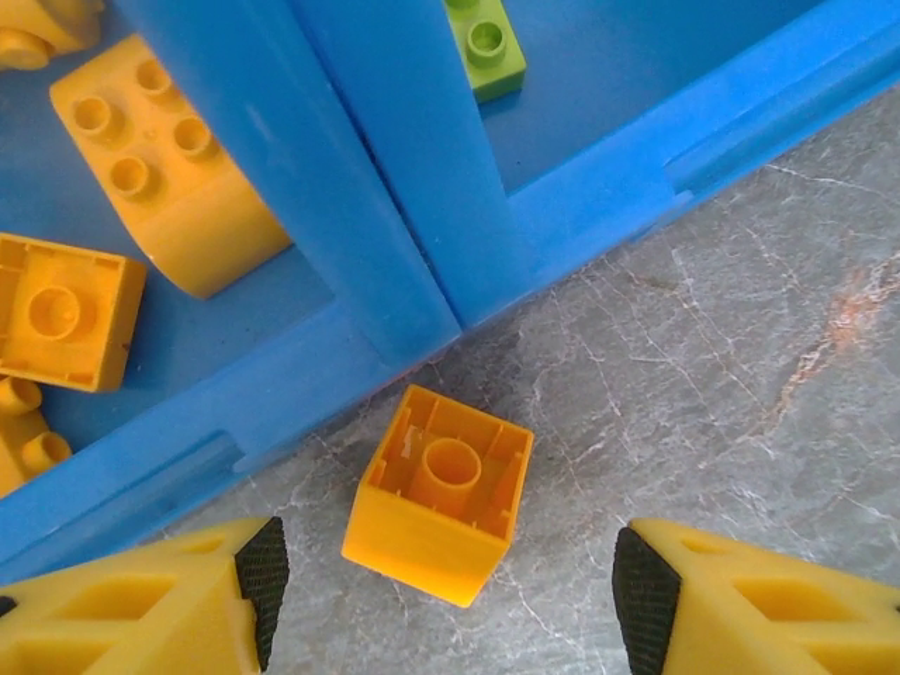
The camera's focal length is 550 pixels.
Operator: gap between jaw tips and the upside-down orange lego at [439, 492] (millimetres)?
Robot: 21
